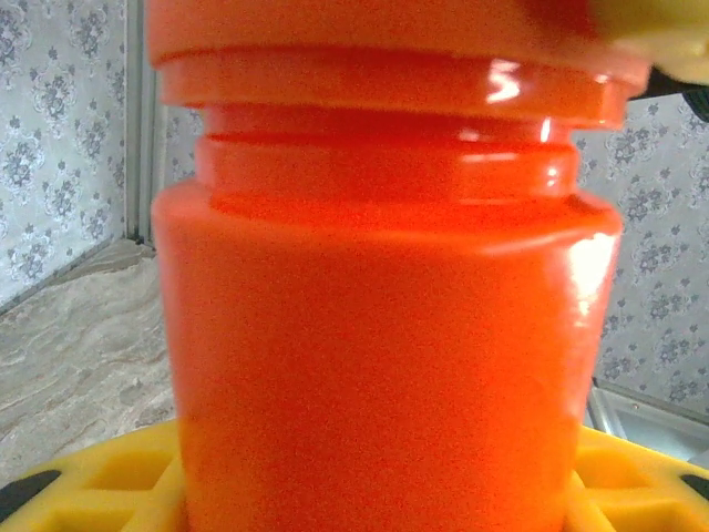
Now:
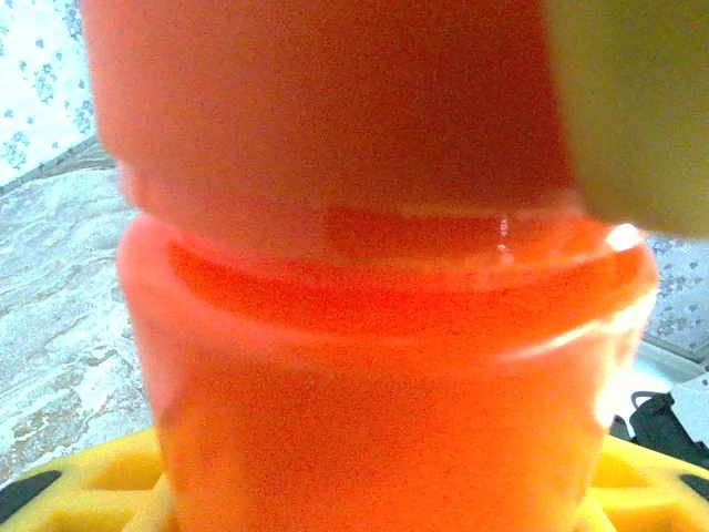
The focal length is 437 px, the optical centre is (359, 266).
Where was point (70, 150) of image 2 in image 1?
[83, 255]
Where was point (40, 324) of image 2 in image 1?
[49, 434]
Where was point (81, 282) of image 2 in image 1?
[91, 386]
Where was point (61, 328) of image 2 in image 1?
[70, 437]
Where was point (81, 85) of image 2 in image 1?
[96, 196]
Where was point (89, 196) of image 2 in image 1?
[100, 299]
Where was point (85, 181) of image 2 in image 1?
[97, 284]
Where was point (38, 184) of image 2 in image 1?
[52, 290]
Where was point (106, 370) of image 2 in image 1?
hidden
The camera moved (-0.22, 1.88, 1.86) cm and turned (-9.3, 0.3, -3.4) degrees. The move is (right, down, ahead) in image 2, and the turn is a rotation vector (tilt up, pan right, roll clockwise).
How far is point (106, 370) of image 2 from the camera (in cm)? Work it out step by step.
Same point in image 1: hidden, so can't triangulate
Depth ≈ 39.5 cm
